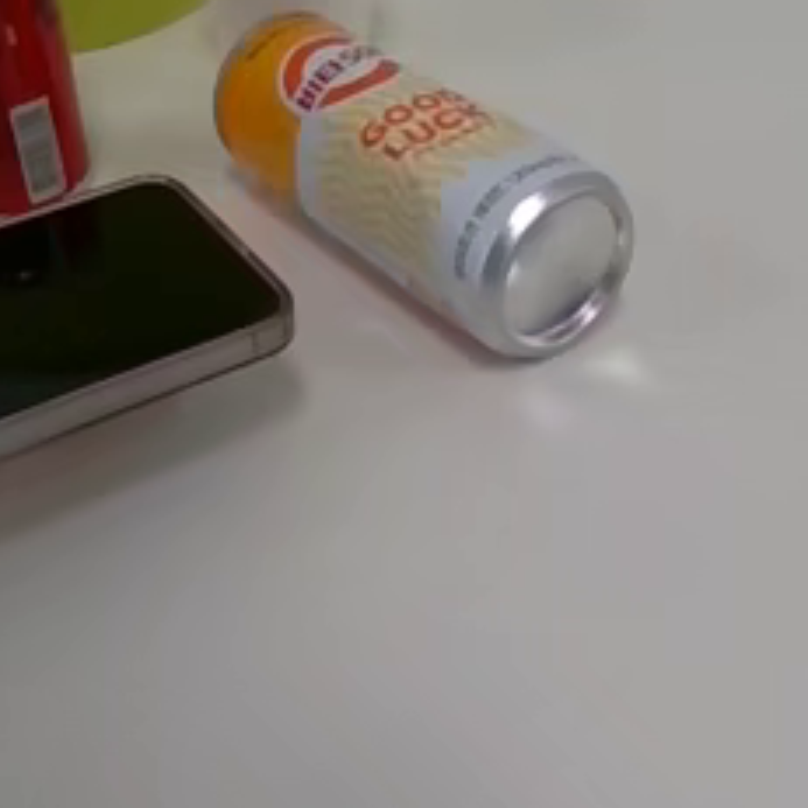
The orange-and-white can width? Answer in cm. Return JSON.
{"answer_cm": 5.1}
How far does the orange-and-white can lie from the point of view of this shot? Answer in cm. Return JSON.
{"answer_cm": 33.4}
